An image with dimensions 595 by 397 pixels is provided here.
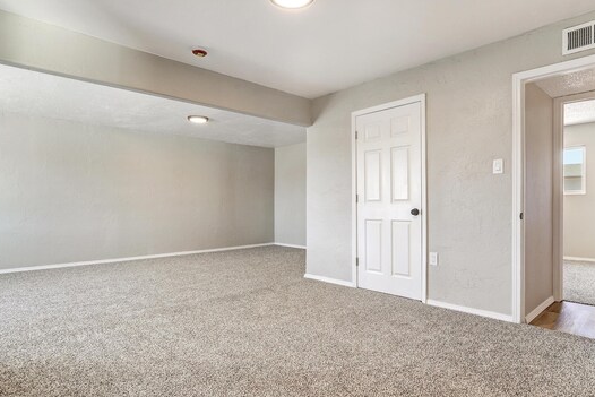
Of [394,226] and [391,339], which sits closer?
[391,339]

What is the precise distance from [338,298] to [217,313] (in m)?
1.23

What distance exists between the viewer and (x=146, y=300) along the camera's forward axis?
3501mm

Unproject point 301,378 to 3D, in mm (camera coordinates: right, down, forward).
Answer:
(23, 1002, 1880)

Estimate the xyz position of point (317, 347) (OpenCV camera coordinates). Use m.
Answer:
(0.13, 1.01, 2.28)

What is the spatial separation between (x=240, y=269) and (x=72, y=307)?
7.29 ft

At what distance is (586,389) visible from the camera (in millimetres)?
1749

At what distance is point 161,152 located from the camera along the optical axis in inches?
257

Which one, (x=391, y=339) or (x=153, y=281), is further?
(x=153, y=281)

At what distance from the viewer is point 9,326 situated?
2.76 metres

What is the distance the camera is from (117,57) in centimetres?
298

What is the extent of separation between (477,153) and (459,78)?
72 cm

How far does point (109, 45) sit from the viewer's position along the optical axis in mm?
2939

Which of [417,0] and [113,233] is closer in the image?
[417,0]

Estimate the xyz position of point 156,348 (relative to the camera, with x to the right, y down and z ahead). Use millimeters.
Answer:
(-952, 1020, 2298)

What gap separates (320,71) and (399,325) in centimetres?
257

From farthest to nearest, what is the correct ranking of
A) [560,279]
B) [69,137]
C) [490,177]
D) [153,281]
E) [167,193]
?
[167,193] > [69,137] > [153,281] > [560,279] > [490,177]

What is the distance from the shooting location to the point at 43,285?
13.7ft

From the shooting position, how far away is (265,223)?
8.15 m

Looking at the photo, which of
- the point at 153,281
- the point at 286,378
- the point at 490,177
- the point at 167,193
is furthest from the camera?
the point at 167,193

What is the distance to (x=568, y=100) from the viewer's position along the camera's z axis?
3.41 metres

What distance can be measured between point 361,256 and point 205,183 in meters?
4.28

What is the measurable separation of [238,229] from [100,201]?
110 inches
